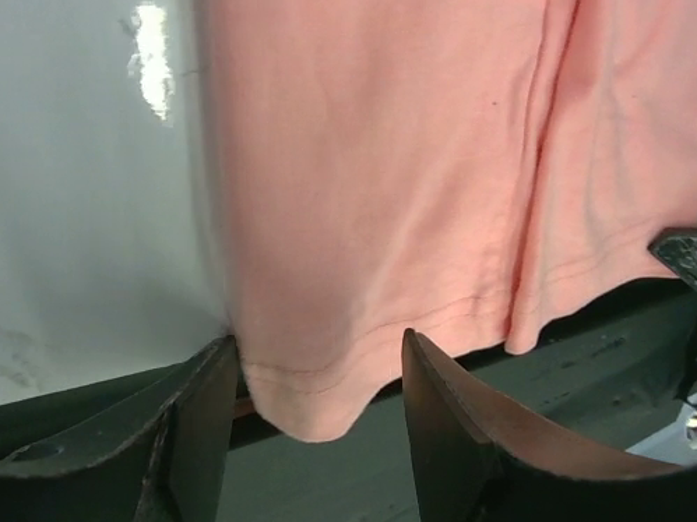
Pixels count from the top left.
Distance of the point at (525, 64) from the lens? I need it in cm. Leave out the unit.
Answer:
16.8
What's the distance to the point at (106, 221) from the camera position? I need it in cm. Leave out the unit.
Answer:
11.6
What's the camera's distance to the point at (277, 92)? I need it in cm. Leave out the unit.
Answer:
12.6
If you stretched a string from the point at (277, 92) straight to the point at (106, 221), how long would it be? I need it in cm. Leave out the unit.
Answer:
4.8
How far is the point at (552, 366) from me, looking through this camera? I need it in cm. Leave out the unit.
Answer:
25.7
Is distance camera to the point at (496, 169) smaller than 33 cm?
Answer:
yep
